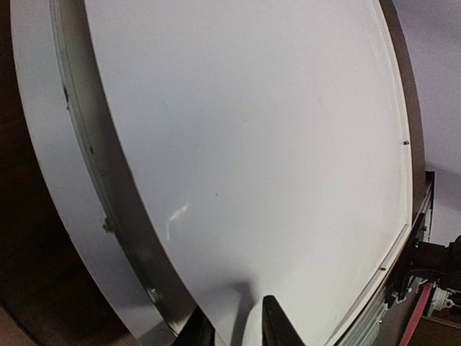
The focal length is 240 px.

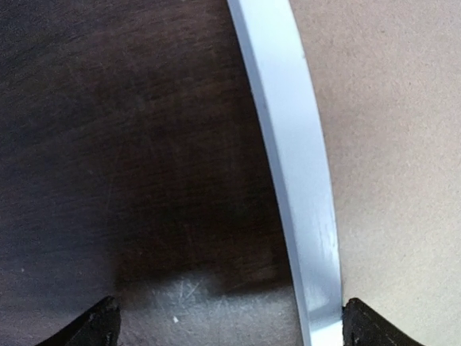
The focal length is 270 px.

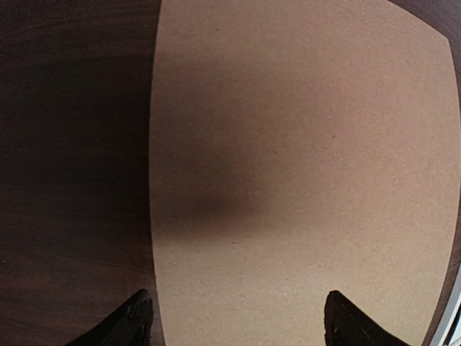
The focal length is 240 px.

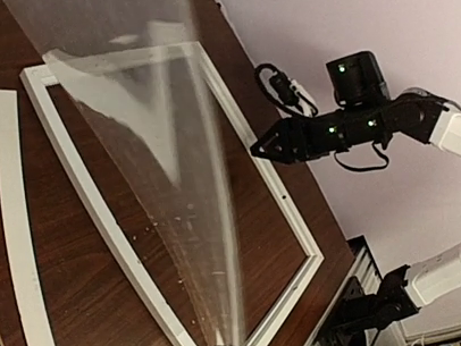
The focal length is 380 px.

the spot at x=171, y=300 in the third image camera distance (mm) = 132
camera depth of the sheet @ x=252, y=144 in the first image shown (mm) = 113
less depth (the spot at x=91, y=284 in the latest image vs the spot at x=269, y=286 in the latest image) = spot at x=91, y=284 in the latest image
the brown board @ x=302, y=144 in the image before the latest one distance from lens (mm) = 143
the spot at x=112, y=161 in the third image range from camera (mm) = 119
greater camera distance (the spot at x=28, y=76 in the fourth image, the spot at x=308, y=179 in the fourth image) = spot at x=308, y=179 in the fourth image
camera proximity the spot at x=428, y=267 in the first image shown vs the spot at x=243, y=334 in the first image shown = spot at x=243, y=334 in the first image shown
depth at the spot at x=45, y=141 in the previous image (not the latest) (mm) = 109
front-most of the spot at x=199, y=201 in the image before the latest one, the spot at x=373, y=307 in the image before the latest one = spot at x=199, y=201 in the image before the latest one
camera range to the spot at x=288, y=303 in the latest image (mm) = 536
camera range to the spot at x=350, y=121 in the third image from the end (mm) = 89
